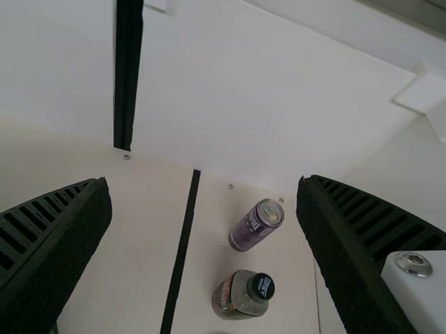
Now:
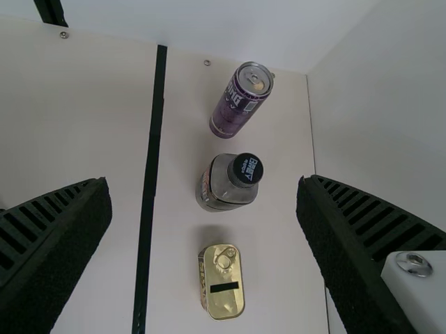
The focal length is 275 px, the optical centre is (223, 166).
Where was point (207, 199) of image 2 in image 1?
[225, 307]
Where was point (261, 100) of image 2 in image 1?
[274, 228]
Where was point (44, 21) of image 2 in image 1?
[114, 146]
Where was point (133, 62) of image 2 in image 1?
[174, 182]
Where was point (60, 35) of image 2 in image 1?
[123, 157]
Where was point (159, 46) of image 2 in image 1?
[194, 170]
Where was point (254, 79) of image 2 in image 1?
[269, 212]
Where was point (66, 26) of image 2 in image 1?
[129, 150]
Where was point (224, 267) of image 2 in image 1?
out of view
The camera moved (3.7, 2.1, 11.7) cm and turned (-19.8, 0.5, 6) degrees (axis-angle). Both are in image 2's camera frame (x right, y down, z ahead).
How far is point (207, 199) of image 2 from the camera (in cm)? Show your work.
Same point in image 1: (225, 307)
Lens distortion: small
With the camera's turn undone = (225, 307) rotated by (19.8, -0.5, -6) degrees = (231, 201)
Disparity in x = 231 − 207 = 24 px
Pixels from centre = 231 − 223 = 8 px
Depth = (focal length × move right − pixels from centre × move ahead) ÷ disparity = (275 × 3.7 − 8 × 11.7) ÷ 24 = (1017.5 − 93.6) ÷ 24 = 923.9 ÷ 24 = 38.5 cm
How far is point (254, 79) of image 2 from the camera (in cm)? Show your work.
Same point in image 1: (269, 212)
Lens distortion: small
With the camera's turn undone = (269, 212) rotated by (19.8, -0.5, -6) degrees = (266, 111)
Disparity in y = 111 − 79 = 32 px
Pixels from centre = 111 − 166 = -55 px
Depth = (focal length × move down − pixels from centre × move ahead) ÷ disparity = (275 × 2.1 − (-55) × 11.7) ÷ 32 = (577.5 − (-643.5)) ÷ 32 = 1221 ÷ 32 = 38.2 cm
